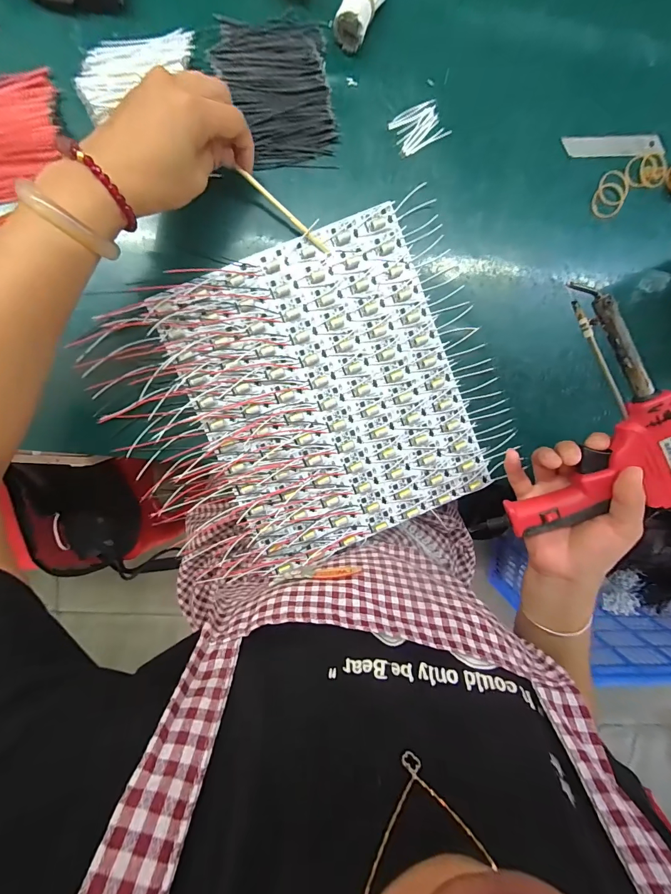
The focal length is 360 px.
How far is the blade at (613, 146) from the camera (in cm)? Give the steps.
Edge pixels: (563, 148), (663, 145)
Physical span ≈ 9.7 cm
Span in the image = √((663 - 563)² + (148 - 145)²) = 100 px
Depth = focal length · physical span / span in the image = 360 · 9.7 / 100 = 34.9 cm
